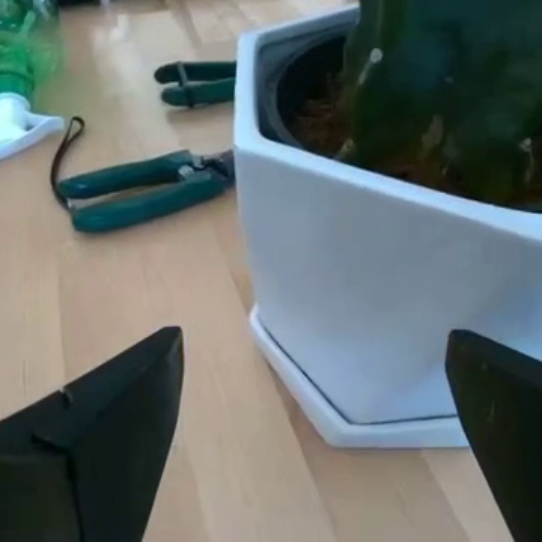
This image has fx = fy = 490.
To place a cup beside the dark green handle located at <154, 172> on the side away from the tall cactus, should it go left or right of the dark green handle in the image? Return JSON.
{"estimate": "left"}

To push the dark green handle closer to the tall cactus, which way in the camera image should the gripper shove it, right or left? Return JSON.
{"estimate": "right"}

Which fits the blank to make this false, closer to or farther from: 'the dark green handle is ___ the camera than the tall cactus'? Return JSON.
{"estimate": "closer to"}

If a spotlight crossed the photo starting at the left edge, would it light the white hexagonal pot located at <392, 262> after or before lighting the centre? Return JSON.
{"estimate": "after"}

